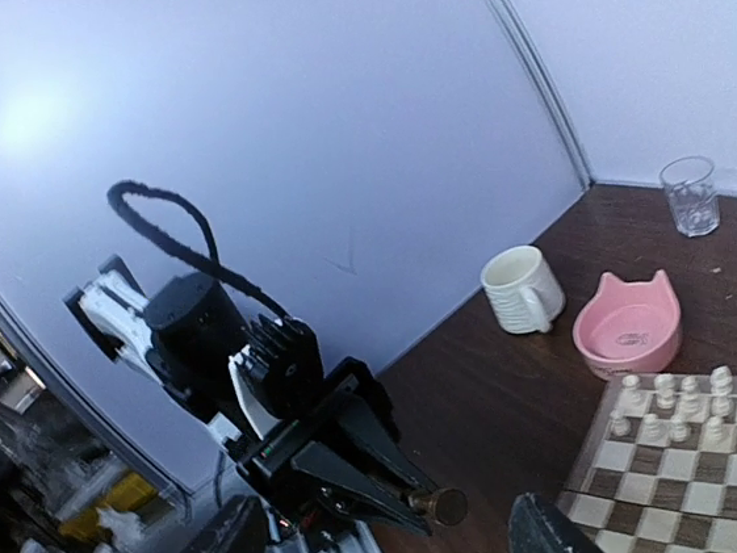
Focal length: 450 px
Which of the two, the spot at pixel column 121, row 381 or the spot at pixel column 535, row 74, is further from the camera?
Answer:
The spot at pixel column 535, row 74
depth from camera for the spot at pixel column 104, row 122
Answer:
About 54.8 centimetres
Taking depth into account, what's the distance between the spot at pixel column 288, row 254 and the spot at pixel column 121, row 381?
Answer:
About 34.5 centimetres
Quick check: how far is the spot at pixel column 389, row 9 from the spot at pixel column 104, row 122?
Answer:
About 48.9 centimetres
